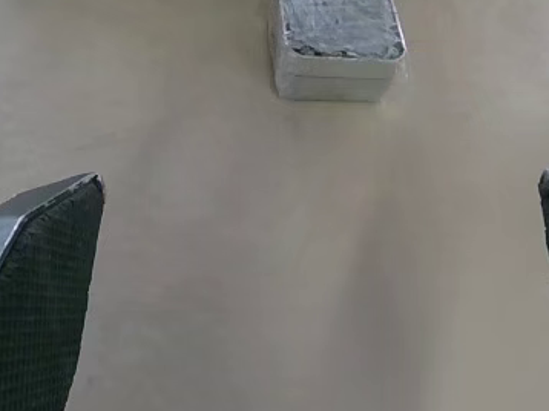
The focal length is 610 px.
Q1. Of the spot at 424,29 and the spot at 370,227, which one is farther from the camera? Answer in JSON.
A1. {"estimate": "spot at 424,29"}

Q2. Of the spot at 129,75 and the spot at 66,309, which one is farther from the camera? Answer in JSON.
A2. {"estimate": "spot at 129,75"}

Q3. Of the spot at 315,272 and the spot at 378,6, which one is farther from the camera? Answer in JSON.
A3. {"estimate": "spot at 378,6"}

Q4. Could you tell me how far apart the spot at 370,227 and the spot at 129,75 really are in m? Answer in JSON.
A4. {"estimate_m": 0.094}

